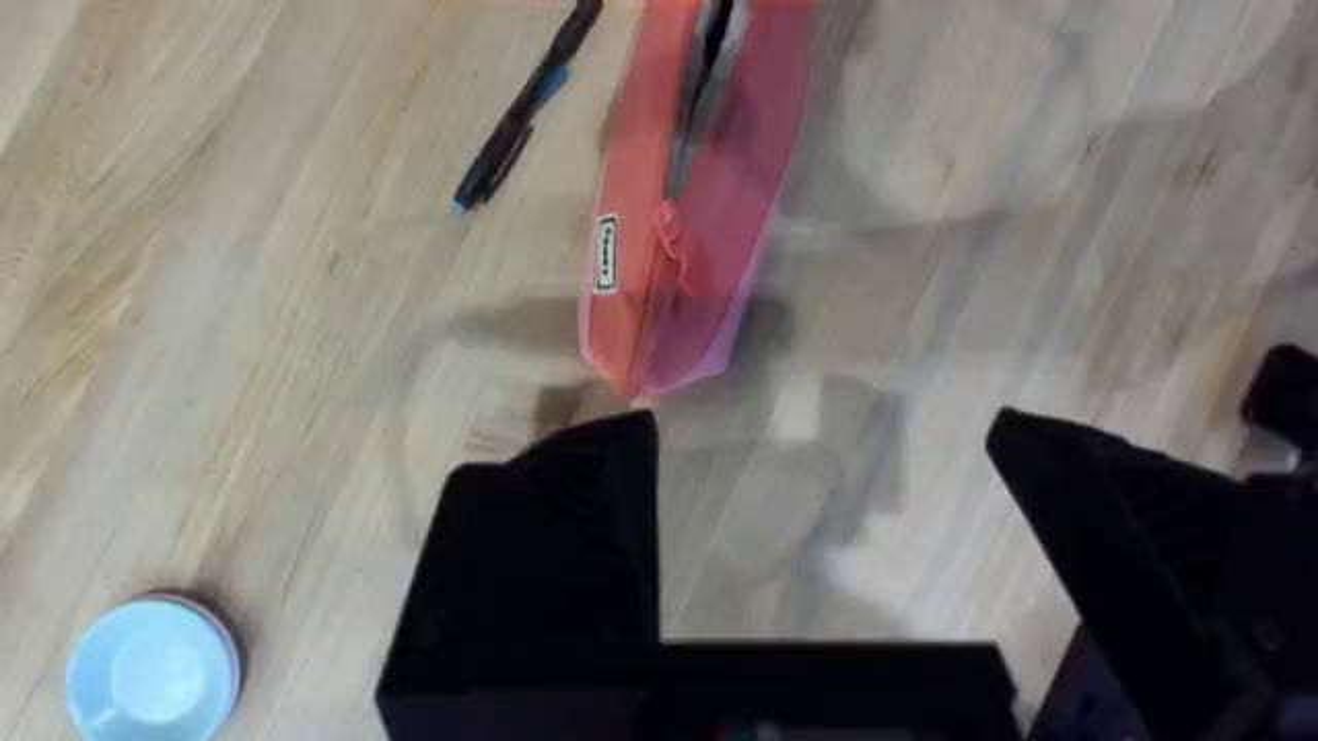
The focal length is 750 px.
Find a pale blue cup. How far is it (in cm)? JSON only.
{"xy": [151, 669], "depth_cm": 37.0}
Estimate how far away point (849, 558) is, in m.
0.394
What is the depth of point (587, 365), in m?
0.389
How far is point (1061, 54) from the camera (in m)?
0.401
